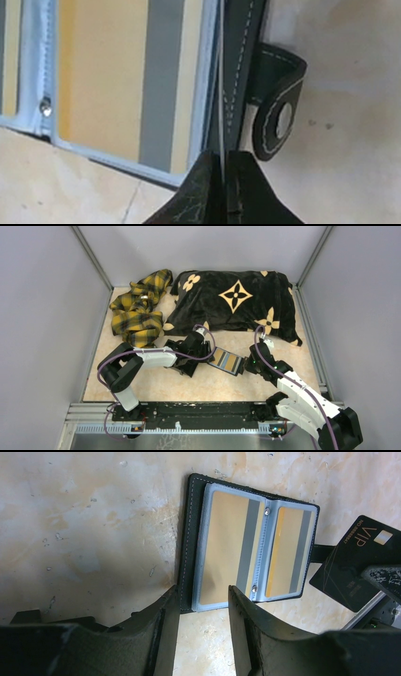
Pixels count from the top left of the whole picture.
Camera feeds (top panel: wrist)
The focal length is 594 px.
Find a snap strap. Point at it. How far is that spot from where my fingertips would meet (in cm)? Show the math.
Where the fingertips would meet: at (229, 160), depth ≈ 14.9 cm
Snap strap: at (278, 105), depth ≈ 17.9 cm
Forward = object depth − fingertip depth = 17.9 − 14.9 = 3.0 cm
Right of the fingertips ≈ 1.4 cm
Down from the fingertips ≈ -1.2 cm
Distance = √(forward² + right² + down²) = √(3.0² + 1.4² + (-1.2)²) = 3.5 cm
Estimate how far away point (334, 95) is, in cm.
19.0
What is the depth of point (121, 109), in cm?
20.9
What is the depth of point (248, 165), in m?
0.13
